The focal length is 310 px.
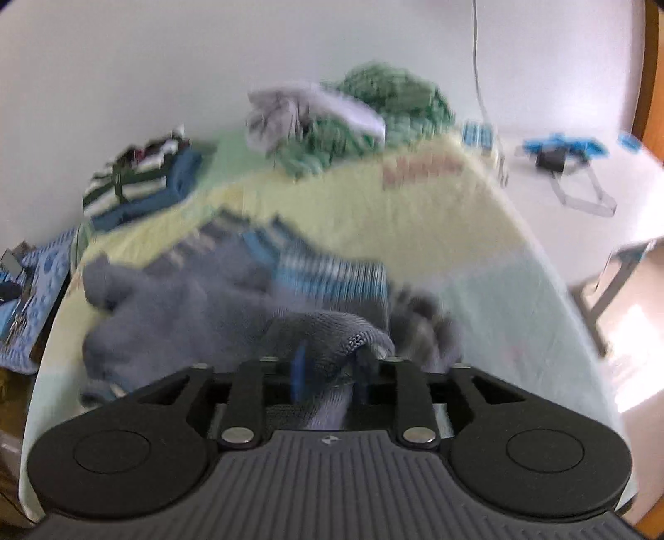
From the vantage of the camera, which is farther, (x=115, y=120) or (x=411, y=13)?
(x=115, y=120)

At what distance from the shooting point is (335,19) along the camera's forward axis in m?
0.465

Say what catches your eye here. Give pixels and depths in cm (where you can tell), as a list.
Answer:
- pale yellow bedspread (374, 216): 37.0 cm
- grey knit sweater (199, 299)

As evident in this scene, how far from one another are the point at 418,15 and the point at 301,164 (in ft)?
1.402

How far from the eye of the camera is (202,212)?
0.478 m

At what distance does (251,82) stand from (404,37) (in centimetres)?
33.9

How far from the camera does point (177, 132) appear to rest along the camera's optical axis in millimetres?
525

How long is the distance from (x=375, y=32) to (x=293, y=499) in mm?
699

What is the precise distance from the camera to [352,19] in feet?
1.532

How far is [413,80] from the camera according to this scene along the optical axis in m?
0.454

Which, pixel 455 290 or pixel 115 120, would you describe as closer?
pixel 455 290

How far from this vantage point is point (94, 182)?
1.563ft

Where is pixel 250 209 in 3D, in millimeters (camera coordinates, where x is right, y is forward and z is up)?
(-119, 444, 92)

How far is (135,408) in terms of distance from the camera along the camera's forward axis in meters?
0.058

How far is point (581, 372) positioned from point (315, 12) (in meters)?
0.699

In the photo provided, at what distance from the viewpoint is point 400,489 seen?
0.136 feet

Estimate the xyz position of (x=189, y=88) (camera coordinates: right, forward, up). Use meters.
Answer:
(-0.306, 0.536, 0.397)
